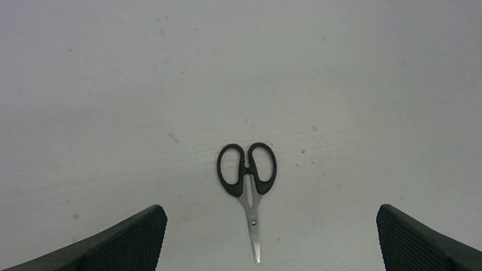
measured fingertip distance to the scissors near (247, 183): 199 millimeters
